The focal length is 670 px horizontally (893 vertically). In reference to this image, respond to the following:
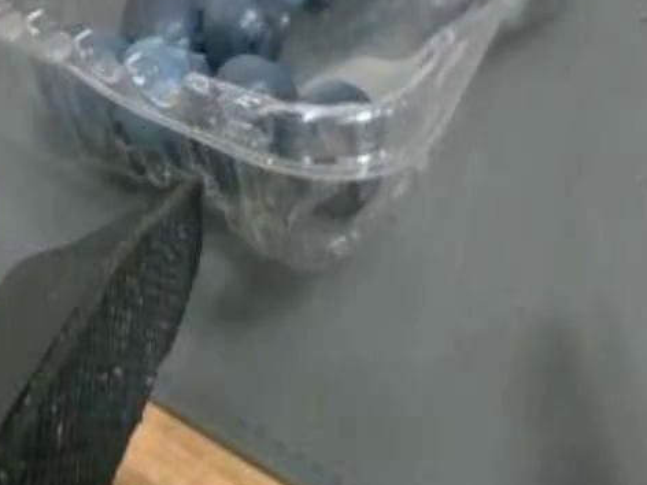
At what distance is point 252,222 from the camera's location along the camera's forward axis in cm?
14.2

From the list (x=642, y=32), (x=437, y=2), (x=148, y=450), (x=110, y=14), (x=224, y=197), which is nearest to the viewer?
(x=148, y=450)

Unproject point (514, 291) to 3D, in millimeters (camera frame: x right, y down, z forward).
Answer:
(46, 9, 155)

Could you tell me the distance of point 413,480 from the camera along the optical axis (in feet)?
0.41

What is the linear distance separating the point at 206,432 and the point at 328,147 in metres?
0.05

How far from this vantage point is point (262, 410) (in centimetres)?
12.7

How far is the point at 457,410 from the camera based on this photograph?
5.29 inches

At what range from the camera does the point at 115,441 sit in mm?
97

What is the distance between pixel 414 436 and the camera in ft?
0.43

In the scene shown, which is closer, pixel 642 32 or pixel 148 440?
pixel 148 440

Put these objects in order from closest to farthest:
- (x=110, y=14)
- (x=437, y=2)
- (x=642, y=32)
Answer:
(x=110, y=14), (x=437, y=2), (x=642, y=32)

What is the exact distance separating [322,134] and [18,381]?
0.07 metres

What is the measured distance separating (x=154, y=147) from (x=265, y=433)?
51mm

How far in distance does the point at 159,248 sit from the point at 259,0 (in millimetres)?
67

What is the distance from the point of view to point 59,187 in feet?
0.48

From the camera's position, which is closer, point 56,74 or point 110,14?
point 56,74

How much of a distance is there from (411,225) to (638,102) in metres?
0.11

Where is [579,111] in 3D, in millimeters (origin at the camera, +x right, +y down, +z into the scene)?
(82, -31, 202)

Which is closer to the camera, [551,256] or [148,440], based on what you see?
[148,440]

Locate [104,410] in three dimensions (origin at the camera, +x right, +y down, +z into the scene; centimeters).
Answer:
(-2.8, 1.6, 9.3)

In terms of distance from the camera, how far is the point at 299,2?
18.5cm

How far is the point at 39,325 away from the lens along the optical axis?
0.282 feet

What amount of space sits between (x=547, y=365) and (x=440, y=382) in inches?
1.06
